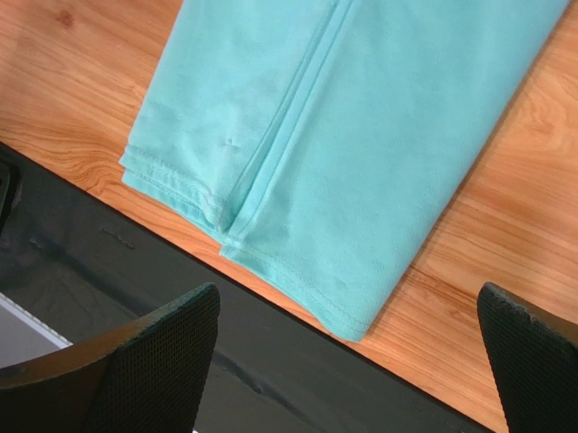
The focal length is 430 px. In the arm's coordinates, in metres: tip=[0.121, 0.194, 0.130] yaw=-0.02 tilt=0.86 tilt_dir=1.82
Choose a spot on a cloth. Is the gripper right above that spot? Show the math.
Cloth: pixel (326, 101)
Spot straight below the gripper: (408, 258)
Offset right in the image ≈ -0.051 m
Offset up in the image ≈ 0.095 m
Image right, in the arm's axes = (cos(yaw), sin(yaw)) = (cos(-0.02), sin(-0.02)) = (1.000, -0.020)
Image up, in the arm's axes = (-sin(yaw), cos(yaw)) = (0.020, 1.000)
Move = offset right × image right + offset up × image up = -0.051 × (1.000, -0.020) + 0.095 × (0.020, 1.000) = (-0.049, 0.096) m
Target = tip + move = (0.121, 0.194) + (-0.049, 0.096) = (0.072, 0.290) m
Length of the move = √((-0.049)² + 0.096²) = 0.108 m
Lined up (within 0.02 m)? 0.108 ≥ 0.02, so no
